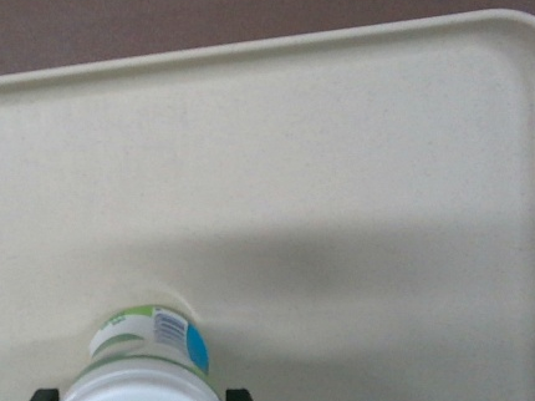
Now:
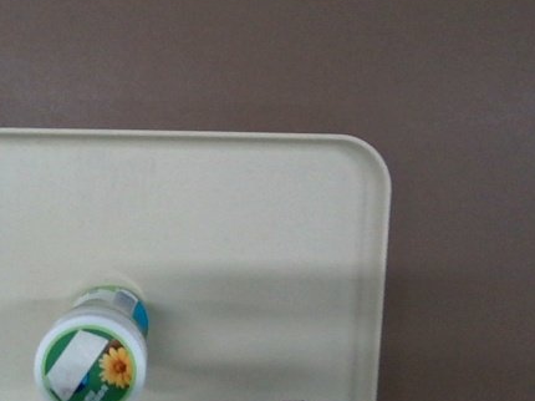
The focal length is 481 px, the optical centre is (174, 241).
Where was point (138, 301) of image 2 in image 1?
[189, 325]
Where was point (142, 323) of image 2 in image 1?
[201, 360]
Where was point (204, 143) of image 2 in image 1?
[263, 64]
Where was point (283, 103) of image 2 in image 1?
out of view
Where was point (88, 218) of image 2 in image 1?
[99, 209]
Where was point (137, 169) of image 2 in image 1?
[163, 122]
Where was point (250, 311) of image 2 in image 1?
[367, 317]
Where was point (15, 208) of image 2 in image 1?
out of view
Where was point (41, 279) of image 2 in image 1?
[42, 312]
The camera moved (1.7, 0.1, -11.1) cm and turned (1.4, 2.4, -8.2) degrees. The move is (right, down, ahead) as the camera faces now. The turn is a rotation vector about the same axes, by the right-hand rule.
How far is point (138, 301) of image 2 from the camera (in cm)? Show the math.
In image 1: (189, 325)
Lens distortion: small
Corrected for the turn = (189, 325) rotated by (-1.4, -2.4, 8.2) degrees = (156, 337)
Shift in y = 337 - 301 = 36 px
Pixels from centre = 337 - 241 = 96 px
Depth = (focal length · move down - pixels from centre · move ahead) / shift = (481 · 0.1 - 96 · (-11.1)) / 36 = (48.1 - (-1065.6)) / 36 = 1113.7 / 36 = 30.9 cm
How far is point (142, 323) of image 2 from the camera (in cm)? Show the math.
In image 1: (201, 360)
Lens distortion: small
Corrected for the turn = (201, 360) rotated by (-1.4, -2.4, 8.2) degrees = (163, 374)
Shift in y = 374 - 323 = 51 px
Pixels from centre = 374 - 241 = 133 px
Depth = (focal length · move down - pixels from centre · move ahead) / shift = (481 · 0.1 - 133 · (-11.1)) / 51 = (48.1 - (-1476.3)) / 51 = 1524.4 / 51 = 29.9 cm
